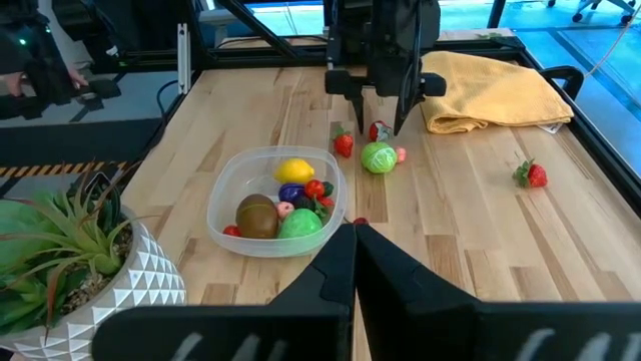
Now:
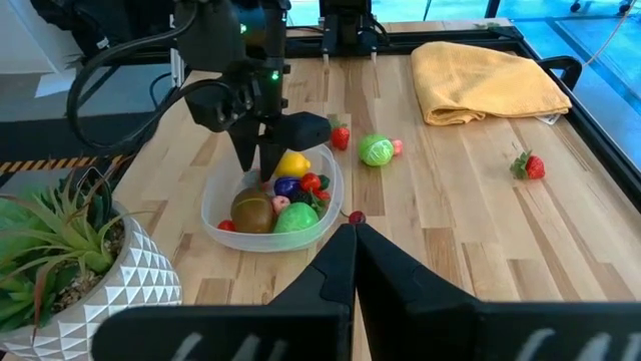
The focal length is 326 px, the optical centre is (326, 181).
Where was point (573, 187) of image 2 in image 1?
[575, 195]
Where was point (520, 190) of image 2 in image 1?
[522, 197]
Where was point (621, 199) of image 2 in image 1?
[623, 207]
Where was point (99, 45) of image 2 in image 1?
[108, 53]
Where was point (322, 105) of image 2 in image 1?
[325, 113]
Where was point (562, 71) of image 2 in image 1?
[564, 81]
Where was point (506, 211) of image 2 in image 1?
[508, 218]
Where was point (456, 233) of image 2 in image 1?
[459, 240]
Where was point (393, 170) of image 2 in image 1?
[396, 178]
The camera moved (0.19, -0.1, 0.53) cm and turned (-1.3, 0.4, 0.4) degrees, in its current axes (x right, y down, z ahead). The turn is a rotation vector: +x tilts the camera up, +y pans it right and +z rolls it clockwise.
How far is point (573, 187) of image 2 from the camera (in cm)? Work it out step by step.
In image 1: (575, 195)
Lens distortion: small
With the camera's turn undone = (575, 195) rotated by (1.3, -0.4, -0.4) degrees = (571, 186)
Disparity in x = 571 − 573 = -2 px, too small to triangulate
Depth ≈ 43.8 cm
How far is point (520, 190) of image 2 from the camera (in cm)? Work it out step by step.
In image 1: (522, 197)
Lens distortion: small
With the camera's turn undone = (522, 197) rotated by (1.3, -0.4, -0.4) degrees = (519, 188)
Disparity in y = 188 − 190 = -2 px, too small to triangulate
Depth ≈ 43.8 cm
